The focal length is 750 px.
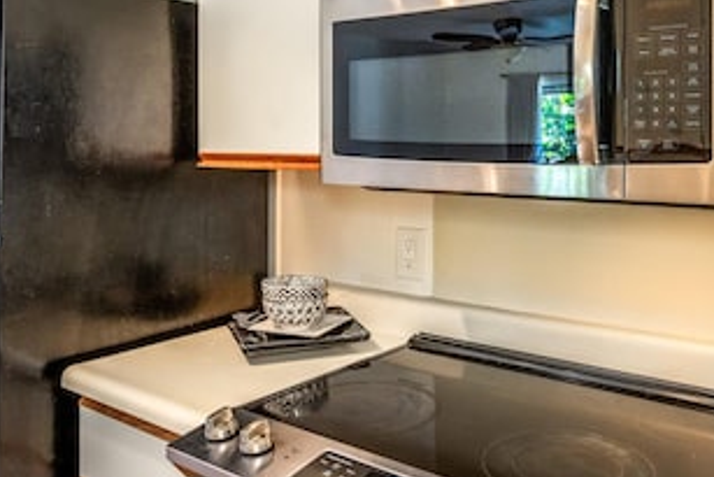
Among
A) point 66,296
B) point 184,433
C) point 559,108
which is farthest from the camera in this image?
point 66,296

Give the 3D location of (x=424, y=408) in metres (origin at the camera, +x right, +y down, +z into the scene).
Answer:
(0.12, 0.29, 1.33)

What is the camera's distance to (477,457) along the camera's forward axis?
1.13m

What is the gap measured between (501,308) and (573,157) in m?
0.60

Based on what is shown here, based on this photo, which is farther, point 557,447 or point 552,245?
point 552,245

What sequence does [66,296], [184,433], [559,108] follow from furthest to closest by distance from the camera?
[66,296] → [184,433] → [559,108]

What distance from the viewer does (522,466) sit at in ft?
3.60

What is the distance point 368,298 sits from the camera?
71.9 inches

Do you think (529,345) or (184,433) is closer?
(184,433)

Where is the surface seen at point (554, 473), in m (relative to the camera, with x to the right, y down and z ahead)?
(0.28, 0.32, 1.07)

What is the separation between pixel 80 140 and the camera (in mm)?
1526

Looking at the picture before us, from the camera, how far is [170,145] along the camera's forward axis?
5.62ft

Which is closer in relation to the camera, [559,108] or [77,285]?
[559,108]

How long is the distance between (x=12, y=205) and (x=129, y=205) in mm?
254

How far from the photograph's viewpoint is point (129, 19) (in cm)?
159

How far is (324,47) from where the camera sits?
140cm

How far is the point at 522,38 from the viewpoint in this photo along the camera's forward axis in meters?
1.12

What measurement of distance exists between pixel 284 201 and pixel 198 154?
12.1 inches

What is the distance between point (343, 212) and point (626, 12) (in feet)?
3.30

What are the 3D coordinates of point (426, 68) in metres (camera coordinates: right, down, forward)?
(0.12, -0.29, 1.25)

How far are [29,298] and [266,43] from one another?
0.68 m

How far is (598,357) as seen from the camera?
1.44m

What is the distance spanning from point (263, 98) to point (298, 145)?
5.4 inches
